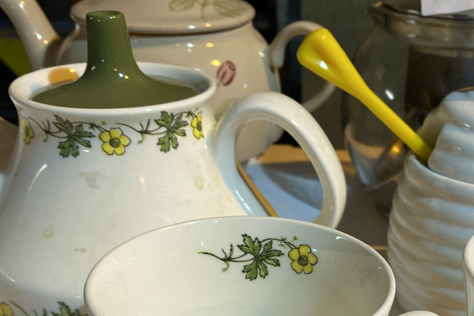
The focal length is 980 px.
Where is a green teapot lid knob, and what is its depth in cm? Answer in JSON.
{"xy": [112, 72], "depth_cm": 37.7}
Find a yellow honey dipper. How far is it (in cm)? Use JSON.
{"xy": [354, 86], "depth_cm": 43.8}
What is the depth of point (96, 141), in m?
0.364
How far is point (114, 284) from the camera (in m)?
0.329
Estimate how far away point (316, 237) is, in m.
0.355
